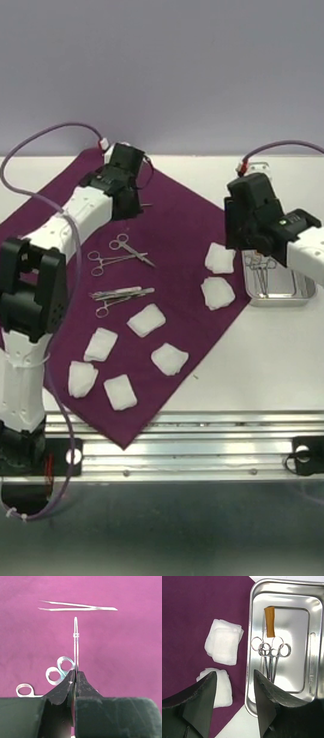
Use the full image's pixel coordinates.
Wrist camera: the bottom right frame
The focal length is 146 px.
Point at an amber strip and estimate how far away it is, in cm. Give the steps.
Location: (270, 621)
Edges: (269, 607), (271, 637)
Apparent size = sqrt((271 - 269)^2 + (637 - 607)^2) = 30 px
True size: about 6.0 cm
Depth = focal length * true size / apparent size = 146 * 6.0 / 30 = 29.2 cm
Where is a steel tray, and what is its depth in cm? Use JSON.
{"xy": [298, 583], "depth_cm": 24.3}
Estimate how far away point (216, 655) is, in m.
0.280
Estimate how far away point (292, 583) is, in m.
0.243
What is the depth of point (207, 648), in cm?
28.4
